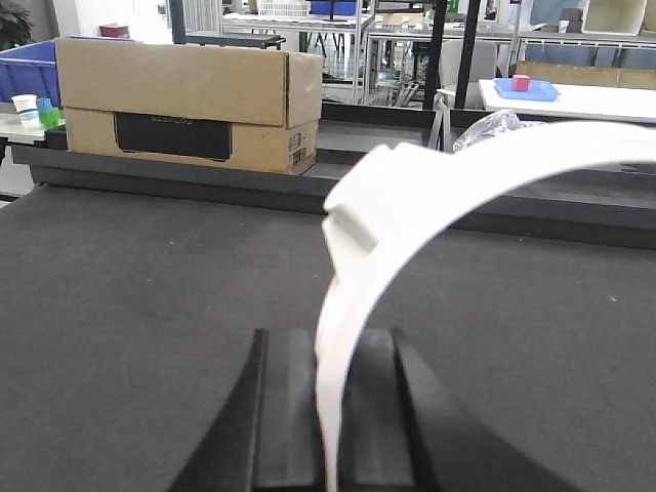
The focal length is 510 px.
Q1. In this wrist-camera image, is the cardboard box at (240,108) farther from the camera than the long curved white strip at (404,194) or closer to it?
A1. Farther.

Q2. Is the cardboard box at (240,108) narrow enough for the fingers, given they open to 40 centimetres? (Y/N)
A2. Y.

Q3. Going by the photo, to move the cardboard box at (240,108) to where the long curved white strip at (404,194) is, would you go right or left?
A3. Right.

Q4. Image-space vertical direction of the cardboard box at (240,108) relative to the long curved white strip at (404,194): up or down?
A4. Up.

